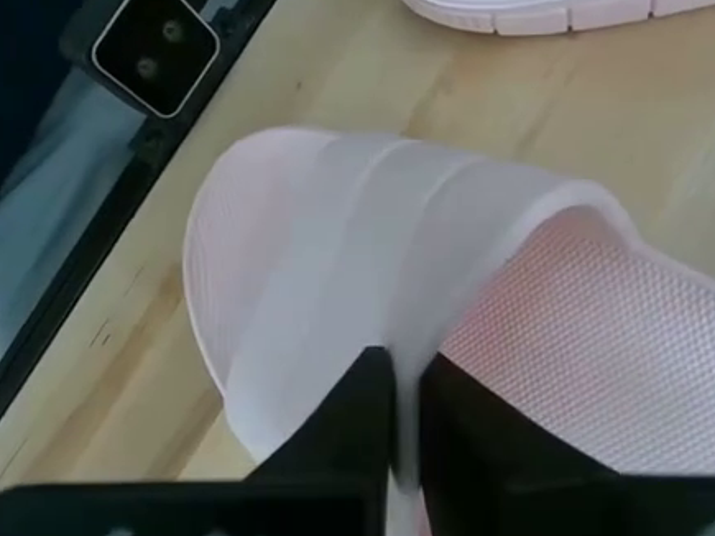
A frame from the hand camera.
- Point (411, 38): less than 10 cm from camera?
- no
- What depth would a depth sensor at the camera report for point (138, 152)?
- 24.5 cm
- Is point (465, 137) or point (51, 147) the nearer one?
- point (465, 137)
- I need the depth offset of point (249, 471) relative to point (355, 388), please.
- 9.5 cm
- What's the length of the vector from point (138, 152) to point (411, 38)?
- 13.2 cm
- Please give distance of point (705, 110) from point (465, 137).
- 7.1 cm
